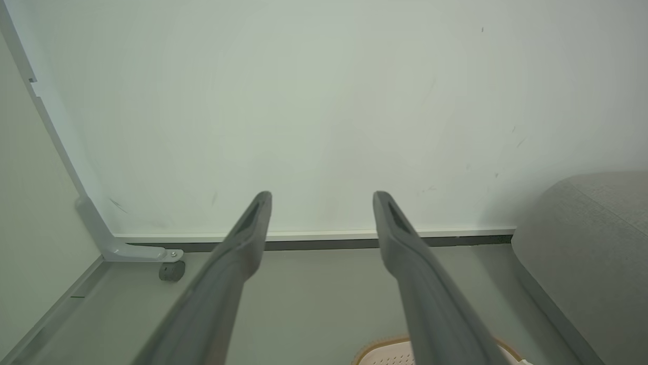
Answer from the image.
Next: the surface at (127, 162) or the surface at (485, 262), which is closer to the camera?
The surface at (127, 162).
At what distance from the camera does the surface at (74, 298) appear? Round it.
Around 59cm.
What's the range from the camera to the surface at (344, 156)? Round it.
Around 62cm.
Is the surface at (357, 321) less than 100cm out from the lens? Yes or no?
Yes.
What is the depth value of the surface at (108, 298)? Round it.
Around 60cm.
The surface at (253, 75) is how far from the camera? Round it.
Around 52cm.
